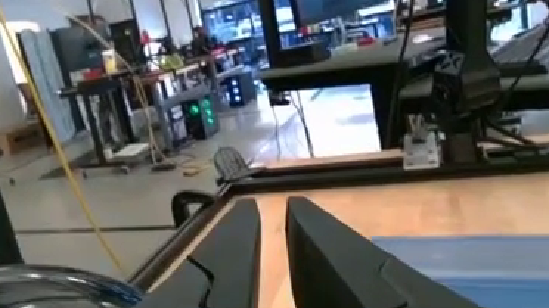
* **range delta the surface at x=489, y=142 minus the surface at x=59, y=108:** -3.92 metres.
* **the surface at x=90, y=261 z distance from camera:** 2.59 metres.
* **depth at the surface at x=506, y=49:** 1.06 metres.
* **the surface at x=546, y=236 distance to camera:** 0.46 metres.
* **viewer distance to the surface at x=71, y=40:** 4.29 metres.
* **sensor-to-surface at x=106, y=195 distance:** 3.67 metres.
